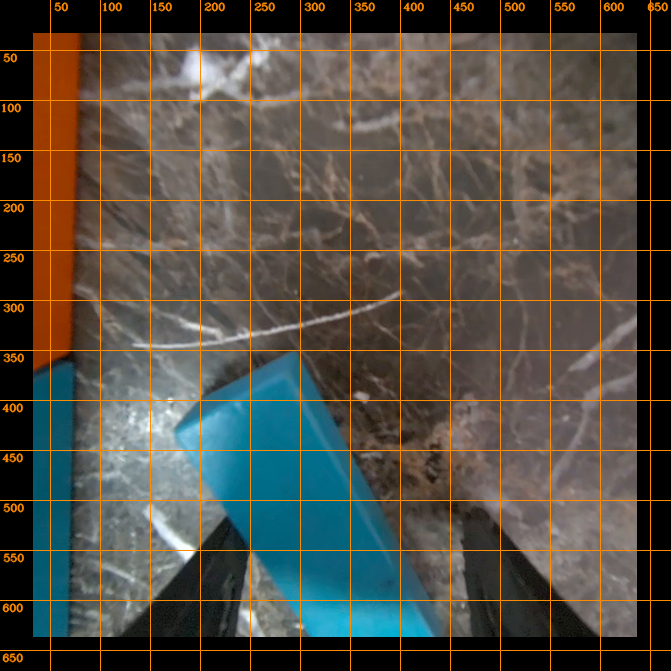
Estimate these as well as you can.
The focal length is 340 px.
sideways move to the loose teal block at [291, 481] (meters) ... left 0.014
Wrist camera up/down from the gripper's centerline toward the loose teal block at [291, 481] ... up
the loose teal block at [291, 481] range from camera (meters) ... 0.073
